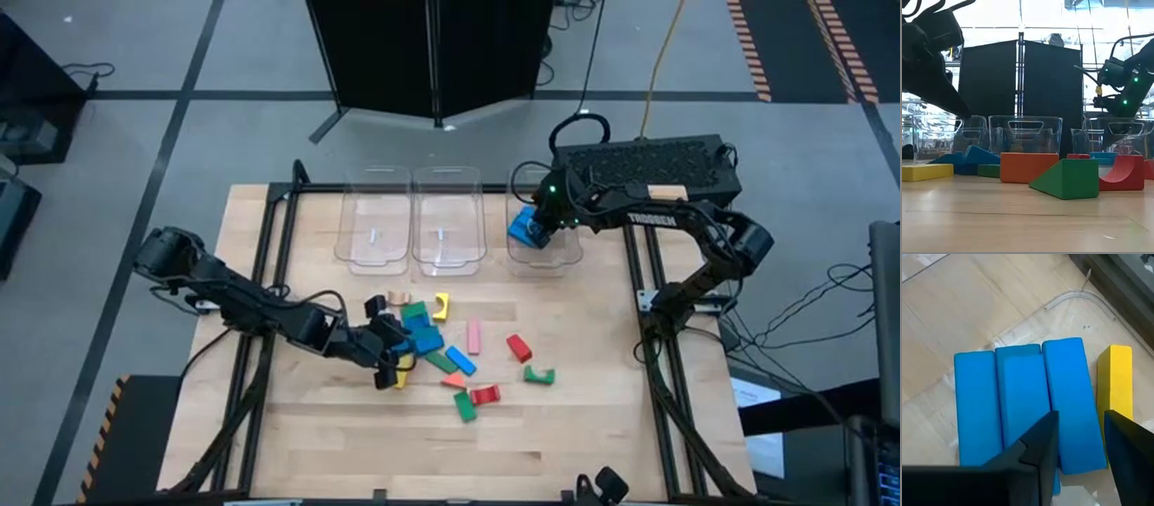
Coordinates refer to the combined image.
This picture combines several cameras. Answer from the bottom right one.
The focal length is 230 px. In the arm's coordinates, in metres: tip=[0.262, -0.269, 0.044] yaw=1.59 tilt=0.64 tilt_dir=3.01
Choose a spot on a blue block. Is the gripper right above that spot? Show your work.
Blue block: at (1072, 394)
Going straight down, the gripper lands at: (1076, 423)
Offset right in the image: about -0.003 m
Offset up in the image: about 0.016 m
Image right, in the arm's axes = (cos(yaw), sin(yaw)) = (cos(1.59), sin(1.59)) = (-0.019, 1.000)
Image up, in the arm's axes = (-sin(yaw), cos(yaw)) = (-1.000, -0.019)
Move = offset right * image right + offset up * image up = -0.003 * (-0.019, 1.000) + 0.016 * (-1.000, -0.019) = (-0.016, -0.003) m
New position = tip + move = (0.262, -0.269) + (-0.016, -0.003) = (0.246, -0.272) m
Distance to move = sqrt((-0.016)^2 + (-0.003)^2) = 0.016 m
Lined up (within 0.02 m)? 0.016 < 0.02, so yes
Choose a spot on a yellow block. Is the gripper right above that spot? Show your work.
Yellow block: at (1114, 387)
Going straight down, the gripper lands at: (1076, 423)
Offset right in the image: about 0.025 m
Offset up in the image: about 0.023 m
Image right, in the arm's axes = (cos(yaw), sin(yaw)) = (cos(1.59), sin(1.59)) = (-0.019, 1.000)
Image up, in the arm's axes = (-sin(yaw), cos(yaw)) = (-1.000, -0.019)
Move = offset right * image right + offset up * image up = 0.025 * (-0.019, 1.000) + 0.023 * (-1.000, -0.019) = (-0.023, 0.025) m
New position = tip + move = (0.262, -0.269) + (-0.023, 0.025) = (0.239, -0.244) m
Distance to move = sqrt((-0.023)^2 + 0.025^2) = 0.034 m
Lined up (within 0.02 m)? 0.034 >= 0.02, so no
